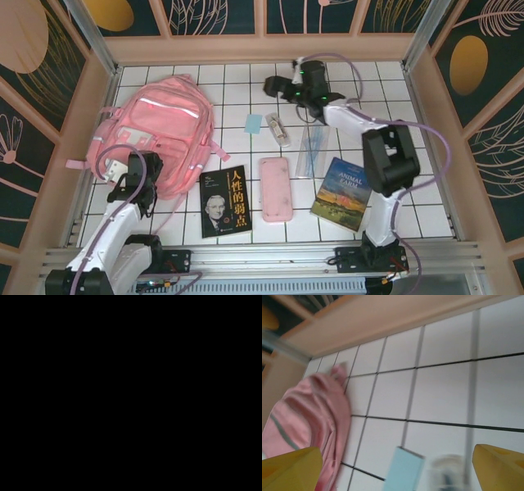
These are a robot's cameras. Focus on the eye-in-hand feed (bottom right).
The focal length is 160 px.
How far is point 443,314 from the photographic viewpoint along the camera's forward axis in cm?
30.8

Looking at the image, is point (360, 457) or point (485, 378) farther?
point (360, 457)

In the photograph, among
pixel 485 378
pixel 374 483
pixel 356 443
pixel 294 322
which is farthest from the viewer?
pixel 294 322

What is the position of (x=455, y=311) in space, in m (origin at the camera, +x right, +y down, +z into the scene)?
(0.115, -0.154, 0.294)

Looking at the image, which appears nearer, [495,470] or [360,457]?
[495,470]

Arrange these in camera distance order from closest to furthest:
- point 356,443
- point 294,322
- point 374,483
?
point 374,483, point 356,443, point 294,322

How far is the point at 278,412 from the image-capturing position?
406 millimetres

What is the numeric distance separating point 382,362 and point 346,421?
15.2 cm

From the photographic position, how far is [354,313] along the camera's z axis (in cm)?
38.5

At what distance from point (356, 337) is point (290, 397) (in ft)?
0.773

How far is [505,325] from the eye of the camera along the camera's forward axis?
9.13 inches

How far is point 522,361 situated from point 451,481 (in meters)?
0.177

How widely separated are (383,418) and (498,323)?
0.799 ft

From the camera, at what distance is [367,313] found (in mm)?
373

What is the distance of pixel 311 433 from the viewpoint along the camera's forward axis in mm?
319

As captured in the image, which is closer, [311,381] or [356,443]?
[356,443]

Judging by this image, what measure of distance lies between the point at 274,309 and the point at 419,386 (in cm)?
46.3

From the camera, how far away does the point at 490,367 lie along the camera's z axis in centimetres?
22.4

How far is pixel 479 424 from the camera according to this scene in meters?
0.207

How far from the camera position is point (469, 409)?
0.221 m

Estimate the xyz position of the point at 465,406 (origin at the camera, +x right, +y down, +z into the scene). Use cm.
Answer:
(10.2, 1.7, 22.5)

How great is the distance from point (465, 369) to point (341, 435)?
0.867 ft

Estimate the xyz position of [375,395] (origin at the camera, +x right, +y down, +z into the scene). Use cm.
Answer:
(-3.7, 0.2, 34.2)
